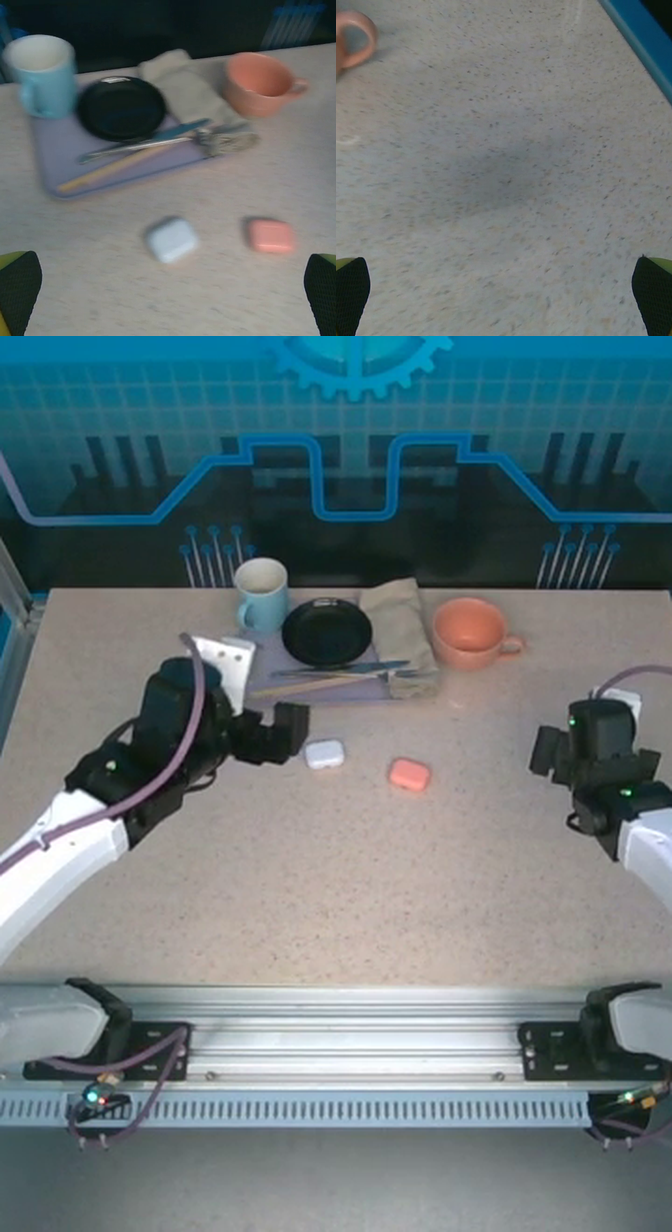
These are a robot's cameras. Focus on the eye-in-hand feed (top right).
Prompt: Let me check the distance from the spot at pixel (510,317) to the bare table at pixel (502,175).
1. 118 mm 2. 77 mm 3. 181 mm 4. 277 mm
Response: 1

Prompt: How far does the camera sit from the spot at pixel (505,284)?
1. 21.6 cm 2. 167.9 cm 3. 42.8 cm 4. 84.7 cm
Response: 1

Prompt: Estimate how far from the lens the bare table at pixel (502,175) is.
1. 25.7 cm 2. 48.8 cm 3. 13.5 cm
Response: 1

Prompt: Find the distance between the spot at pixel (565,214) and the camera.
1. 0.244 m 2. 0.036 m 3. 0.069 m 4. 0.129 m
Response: 1

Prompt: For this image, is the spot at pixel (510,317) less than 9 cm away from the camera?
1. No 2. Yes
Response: 1

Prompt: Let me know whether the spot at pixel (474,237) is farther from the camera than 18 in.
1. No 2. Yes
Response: 1

